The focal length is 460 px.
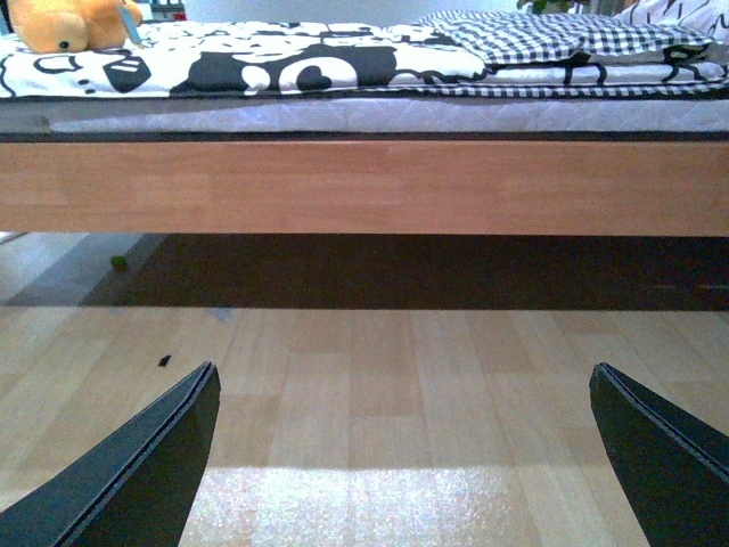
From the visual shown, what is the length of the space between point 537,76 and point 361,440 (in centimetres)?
66.8

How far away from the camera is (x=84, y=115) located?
0.761 meters

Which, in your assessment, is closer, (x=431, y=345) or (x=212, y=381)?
(x=212, y=381)

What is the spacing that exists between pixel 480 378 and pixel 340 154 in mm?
489

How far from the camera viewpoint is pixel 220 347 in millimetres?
942

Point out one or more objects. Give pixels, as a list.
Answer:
- toy [72,23]

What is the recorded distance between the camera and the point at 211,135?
771 mm

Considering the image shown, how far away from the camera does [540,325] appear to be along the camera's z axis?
3.271ft

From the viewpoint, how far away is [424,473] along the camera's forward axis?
0.685m

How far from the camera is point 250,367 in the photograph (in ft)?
2.932

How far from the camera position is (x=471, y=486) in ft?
2.168

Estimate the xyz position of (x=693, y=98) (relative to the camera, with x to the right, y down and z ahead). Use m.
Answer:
(0.543, -0.298, 0.743)

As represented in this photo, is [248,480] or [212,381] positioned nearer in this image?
[212,381]

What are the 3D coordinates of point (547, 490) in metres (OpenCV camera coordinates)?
(0.263, 0.306, 0.649)

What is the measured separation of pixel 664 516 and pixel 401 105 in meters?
0.742

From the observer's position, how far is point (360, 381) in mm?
865
